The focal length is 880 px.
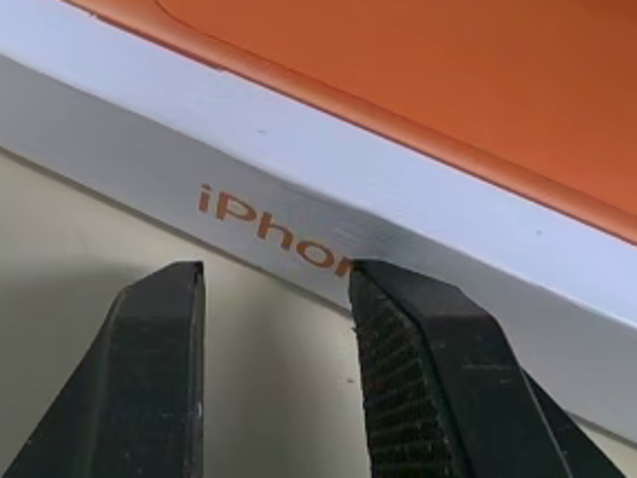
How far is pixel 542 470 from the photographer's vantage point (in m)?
0.07

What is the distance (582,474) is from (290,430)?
4.8 centimetres

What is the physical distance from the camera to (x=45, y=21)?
9.5 cm

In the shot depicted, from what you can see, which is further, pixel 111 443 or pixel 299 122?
pixel 299 122

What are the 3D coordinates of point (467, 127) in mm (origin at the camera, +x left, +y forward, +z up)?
(-16, 99, 12)

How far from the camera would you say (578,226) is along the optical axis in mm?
96

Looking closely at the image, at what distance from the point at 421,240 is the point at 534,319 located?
1.5 centimetres

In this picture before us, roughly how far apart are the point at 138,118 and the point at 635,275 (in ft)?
0.18

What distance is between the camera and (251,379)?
0.364 feet

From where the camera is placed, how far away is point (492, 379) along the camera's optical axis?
0.237ft

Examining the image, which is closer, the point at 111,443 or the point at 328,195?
the point at 111,443

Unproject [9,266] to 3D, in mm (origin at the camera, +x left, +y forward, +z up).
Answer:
(40, 110, -4)

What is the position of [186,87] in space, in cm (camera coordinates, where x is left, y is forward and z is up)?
(1.4, 9.4, 1.7)

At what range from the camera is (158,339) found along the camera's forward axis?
0.07 metres

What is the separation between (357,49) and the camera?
0.329 ft

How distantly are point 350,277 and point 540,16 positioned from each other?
39 millimetres

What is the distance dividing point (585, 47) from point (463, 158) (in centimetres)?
2.3

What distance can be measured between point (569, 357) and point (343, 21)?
45mm

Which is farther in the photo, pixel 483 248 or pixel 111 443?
pixel 483 248

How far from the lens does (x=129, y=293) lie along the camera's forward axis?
80mm

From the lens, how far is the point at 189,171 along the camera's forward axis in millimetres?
98
